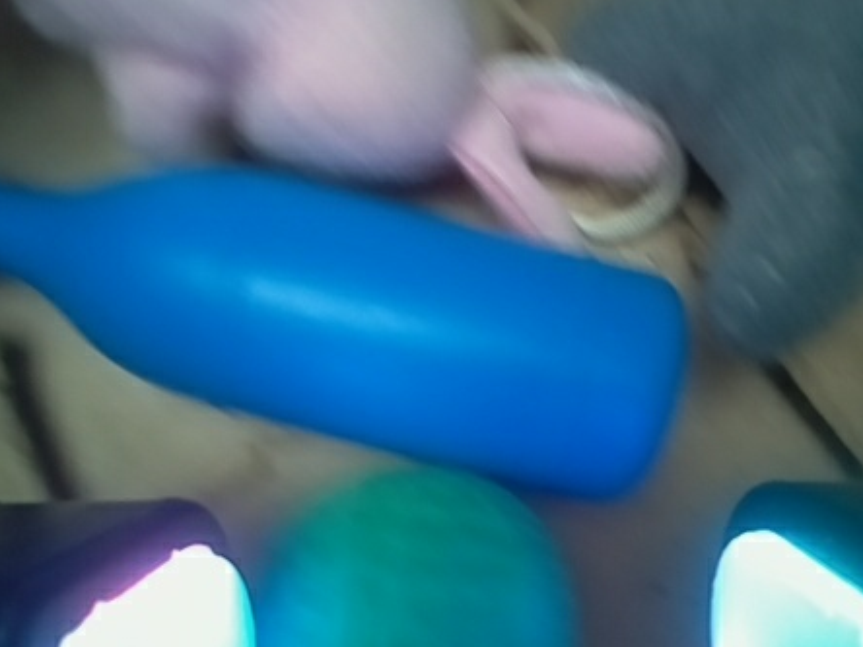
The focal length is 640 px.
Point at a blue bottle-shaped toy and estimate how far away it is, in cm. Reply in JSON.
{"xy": [288, 300], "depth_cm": 7.6}
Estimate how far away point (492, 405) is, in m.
0.076
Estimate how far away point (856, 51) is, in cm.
6.9
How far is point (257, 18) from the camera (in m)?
0.073
